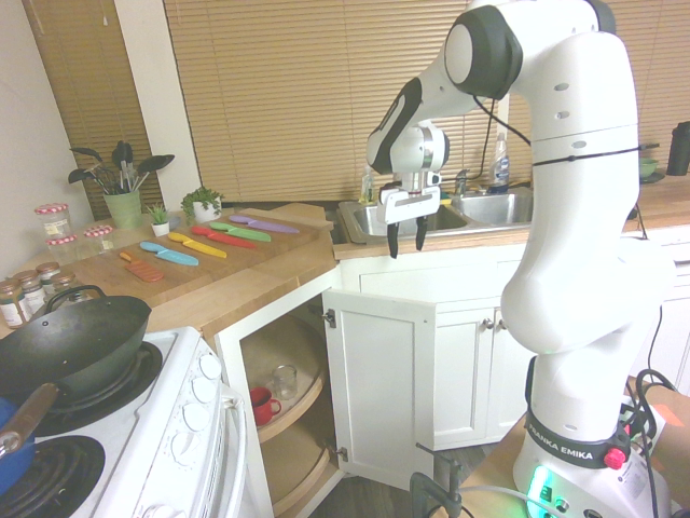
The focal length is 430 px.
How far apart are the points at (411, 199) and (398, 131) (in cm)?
26.9
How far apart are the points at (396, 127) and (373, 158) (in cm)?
11.2
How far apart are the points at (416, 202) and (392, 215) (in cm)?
8.4
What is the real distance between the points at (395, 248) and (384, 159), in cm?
26.8
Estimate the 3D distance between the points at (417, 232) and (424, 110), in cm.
43.3
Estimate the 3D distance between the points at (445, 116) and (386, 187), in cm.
27.9
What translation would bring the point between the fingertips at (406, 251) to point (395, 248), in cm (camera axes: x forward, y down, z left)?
-4.2, -0.8, 3.6
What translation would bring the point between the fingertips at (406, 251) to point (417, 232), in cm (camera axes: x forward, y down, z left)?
0.8, -5.2, -3.0
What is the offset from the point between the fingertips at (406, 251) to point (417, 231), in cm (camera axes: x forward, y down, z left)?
0.7, -5.5, -3.0
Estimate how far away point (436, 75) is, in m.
0.705
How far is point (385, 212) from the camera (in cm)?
101.5
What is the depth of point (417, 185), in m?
1.024
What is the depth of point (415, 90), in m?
0.743
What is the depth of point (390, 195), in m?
1.010
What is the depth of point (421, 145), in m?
0.902
